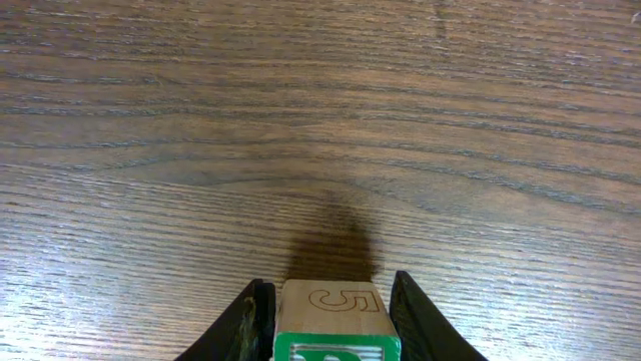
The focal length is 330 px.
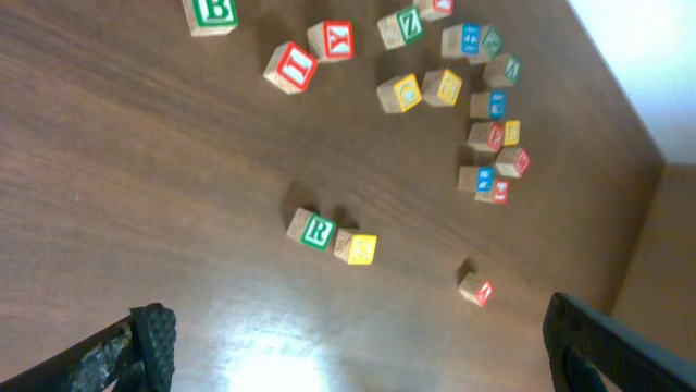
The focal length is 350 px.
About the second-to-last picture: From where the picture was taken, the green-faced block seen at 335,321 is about 8.0 cm away.
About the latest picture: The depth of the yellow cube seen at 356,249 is 36.5 cm.
